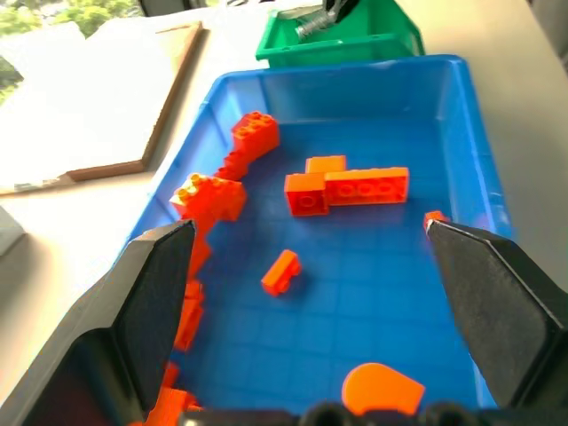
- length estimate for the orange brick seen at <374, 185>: 5.7 centimeters
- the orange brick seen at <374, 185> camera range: 25.0 centimeters
